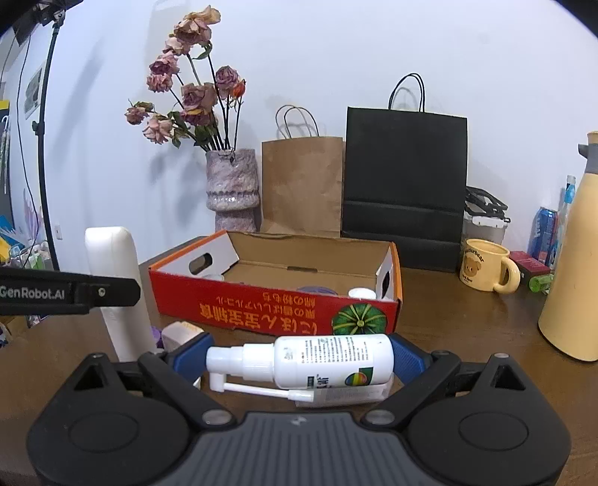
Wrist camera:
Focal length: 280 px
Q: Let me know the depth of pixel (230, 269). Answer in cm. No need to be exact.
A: 53cm
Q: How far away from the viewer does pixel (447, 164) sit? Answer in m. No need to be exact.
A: 0.46m
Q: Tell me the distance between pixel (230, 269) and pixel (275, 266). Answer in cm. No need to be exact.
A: 9cm
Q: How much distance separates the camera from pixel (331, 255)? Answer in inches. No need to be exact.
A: 20in
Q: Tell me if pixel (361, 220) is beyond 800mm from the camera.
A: no
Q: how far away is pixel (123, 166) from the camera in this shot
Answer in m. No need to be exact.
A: 0.84m
